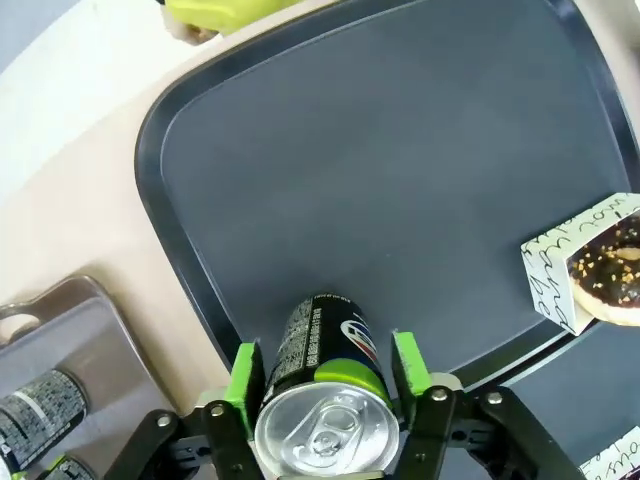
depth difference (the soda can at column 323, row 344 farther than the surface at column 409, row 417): 26 millimetres
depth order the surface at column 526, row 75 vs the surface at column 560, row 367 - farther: the surface at column 560, row 367
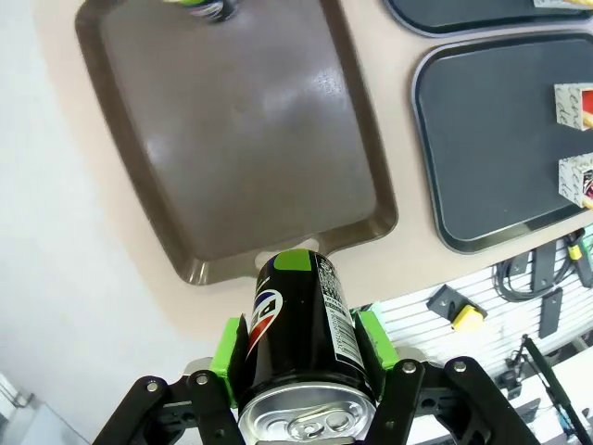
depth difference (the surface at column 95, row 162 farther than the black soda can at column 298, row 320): 242 millimetres
